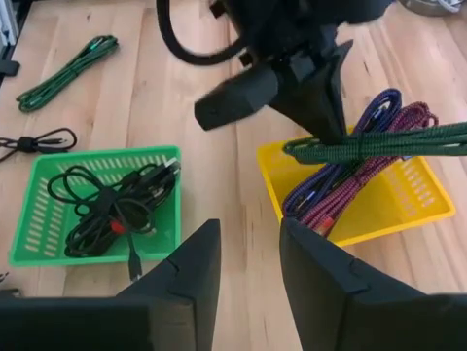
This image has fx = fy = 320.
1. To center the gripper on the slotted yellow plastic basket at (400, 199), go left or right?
right
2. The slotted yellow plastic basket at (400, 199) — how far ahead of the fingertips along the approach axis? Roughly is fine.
0.20 m
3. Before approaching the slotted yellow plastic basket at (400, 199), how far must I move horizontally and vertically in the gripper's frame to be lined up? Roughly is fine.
right 0.18 m; down 0.08 m
